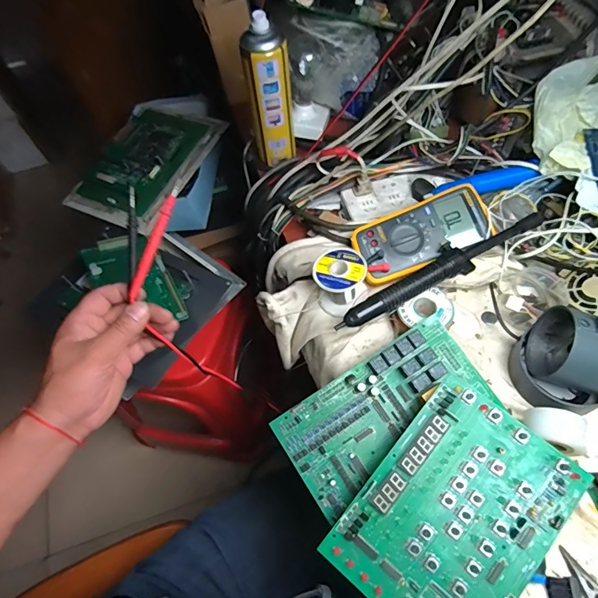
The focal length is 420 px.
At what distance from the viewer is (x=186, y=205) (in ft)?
2.690

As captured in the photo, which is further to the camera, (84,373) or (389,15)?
(389,15)

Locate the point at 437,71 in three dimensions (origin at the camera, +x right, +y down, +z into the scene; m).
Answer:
(0.205, -0.334, 0.625)

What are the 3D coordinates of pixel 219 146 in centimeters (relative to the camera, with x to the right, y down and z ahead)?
(-17.0, -32.5, 90.9)

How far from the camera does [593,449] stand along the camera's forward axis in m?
0.418

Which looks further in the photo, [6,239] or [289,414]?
[6,239]

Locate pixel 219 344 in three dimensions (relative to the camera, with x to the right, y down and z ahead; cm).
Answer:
(-15.1, 8.8, 78.9)

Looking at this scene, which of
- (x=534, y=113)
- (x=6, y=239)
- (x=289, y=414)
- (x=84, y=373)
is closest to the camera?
(x=84, y=373)

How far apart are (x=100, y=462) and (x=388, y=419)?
0.952m

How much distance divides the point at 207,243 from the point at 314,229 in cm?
41.1

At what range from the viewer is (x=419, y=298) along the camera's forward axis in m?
0.514

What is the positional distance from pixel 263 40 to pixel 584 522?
672 mm

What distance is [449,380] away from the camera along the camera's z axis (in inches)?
16.74

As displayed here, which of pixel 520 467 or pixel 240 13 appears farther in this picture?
pixel 240 13

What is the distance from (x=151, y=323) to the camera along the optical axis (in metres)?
0.408

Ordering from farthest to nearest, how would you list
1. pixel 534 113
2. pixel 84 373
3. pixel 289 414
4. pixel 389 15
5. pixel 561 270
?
pixel 389 15 > pixel 534 113 > pixel 561 270 > pixel 289 414 > pixel 84 373

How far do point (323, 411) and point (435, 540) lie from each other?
0.526 ft

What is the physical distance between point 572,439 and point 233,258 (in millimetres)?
780

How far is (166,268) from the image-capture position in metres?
0.740

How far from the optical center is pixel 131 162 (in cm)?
83.6

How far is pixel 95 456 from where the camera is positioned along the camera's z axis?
43.57 inches

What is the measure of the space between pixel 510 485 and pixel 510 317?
214 mm

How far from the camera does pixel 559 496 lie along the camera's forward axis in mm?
375
